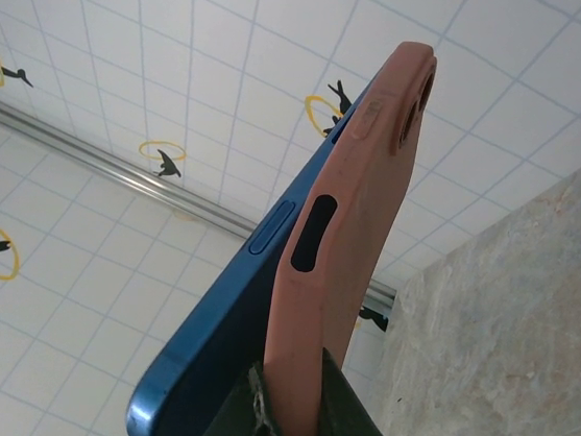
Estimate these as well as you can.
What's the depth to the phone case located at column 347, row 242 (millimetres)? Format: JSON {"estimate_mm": 107}
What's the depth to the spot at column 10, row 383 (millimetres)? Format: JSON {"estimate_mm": 599}
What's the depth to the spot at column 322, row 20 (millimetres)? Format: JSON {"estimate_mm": 411}
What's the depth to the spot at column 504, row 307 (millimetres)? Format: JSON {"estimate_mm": 426}
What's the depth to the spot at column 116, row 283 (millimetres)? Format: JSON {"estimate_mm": 704}
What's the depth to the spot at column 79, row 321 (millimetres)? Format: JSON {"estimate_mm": 661}
